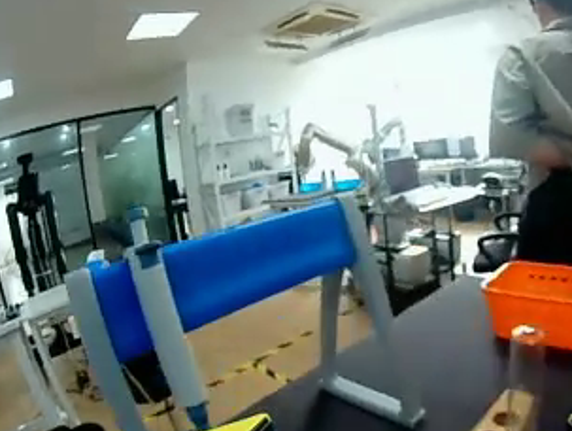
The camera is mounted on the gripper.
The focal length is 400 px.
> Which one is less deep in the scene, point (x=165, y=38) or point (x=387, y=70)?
point (x=165, y=38)
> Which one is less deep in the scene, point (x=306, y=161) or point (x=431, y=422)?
point (x=431, y=422)
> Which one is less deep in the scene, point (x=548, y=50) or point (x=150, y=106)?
point (x=548, y=50)
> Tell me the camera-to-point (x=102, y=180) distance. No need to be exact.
approximately 5.4 metres
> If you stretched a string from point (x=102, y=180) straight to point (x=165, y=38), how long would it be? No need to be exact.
approximately 2.4 metres
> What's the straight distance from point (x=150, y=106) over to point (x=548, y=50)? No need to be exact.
approximately 5.8 metres
